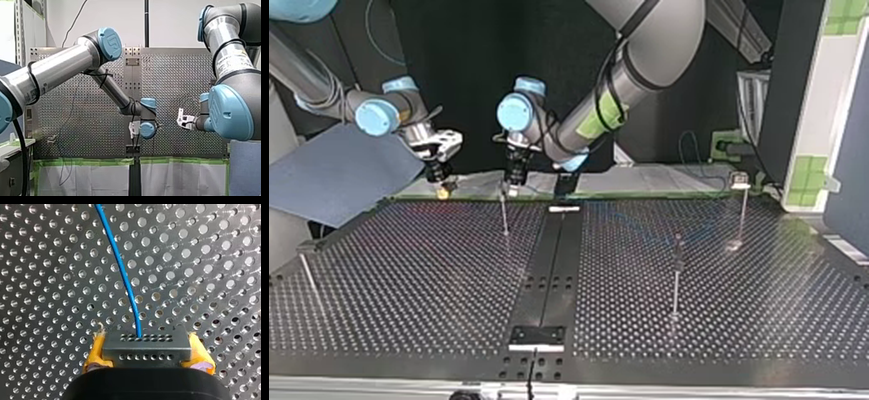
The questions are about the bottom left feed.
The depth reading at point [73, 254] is 11 inches.
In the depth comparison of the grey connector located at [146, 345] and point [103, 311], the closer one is the grey connector located at [146, 345].
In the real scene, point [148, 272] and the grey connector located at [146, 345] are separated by 7 inches, point to point.
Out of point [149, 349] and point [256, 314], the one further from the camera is point [256, 314].
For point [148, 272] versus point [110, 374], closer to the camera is point [110, 374].
